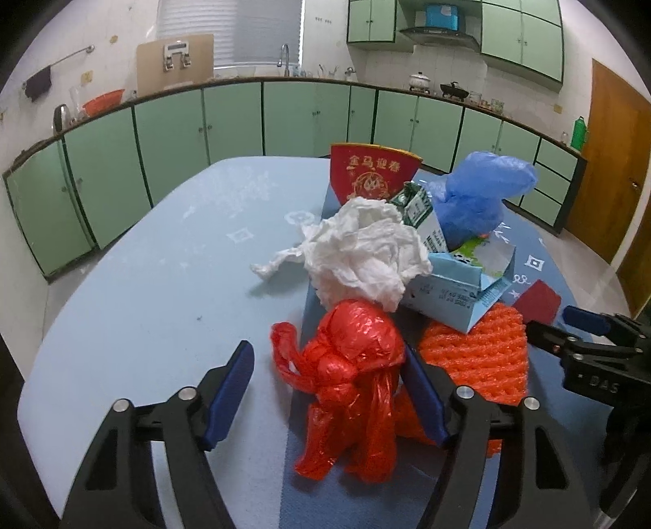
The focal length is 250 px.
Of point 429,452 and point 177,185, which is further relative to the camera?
point 177,185

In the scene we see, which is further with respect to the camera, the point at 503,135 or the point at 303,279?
the point at 503,135

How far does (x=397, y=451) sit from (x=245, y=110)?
70.43 inches

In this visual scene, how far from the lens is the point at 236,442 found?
102 mm

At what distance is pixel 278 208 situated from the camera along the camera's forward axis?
0.285m

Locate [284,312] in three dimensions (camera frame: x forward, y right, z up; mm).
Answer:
(170, -29, -25)

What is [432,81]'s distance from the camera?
74.36 inches

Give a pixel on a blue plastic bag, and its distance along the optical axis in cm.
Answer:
(480, 195), 16.4 cm

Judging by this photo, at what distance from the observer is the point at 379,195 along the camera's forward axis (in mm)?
243

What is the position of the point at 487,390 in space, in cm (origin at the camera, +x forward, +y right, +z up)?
(8.8, 7.4, -5.2)

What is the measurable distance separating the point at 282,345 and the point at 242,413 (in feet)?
0.165

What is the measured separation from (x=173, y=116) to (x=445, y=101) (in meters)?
2.144

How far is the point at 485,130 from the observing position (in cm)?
151.7

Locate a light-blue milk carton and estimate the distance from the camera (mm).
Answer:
(459,285), 118 mm

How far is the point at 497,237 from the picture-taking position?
0.272m

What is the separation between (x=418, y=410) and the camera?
0.080 m

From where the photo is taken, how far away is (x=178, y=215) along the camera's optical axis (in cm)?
27.1

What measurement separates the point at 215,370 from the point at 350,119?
246.8 centimetres

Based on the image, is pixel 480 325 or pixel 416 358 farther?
pixel 480 325

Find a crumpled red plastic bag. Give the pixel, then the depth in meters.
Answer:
[349,378], 0.090 meters

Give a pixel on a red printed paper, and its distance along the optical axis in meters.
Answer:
(372, 173), 0.238 meters

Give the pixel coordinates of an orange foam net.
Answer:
(476, 358)
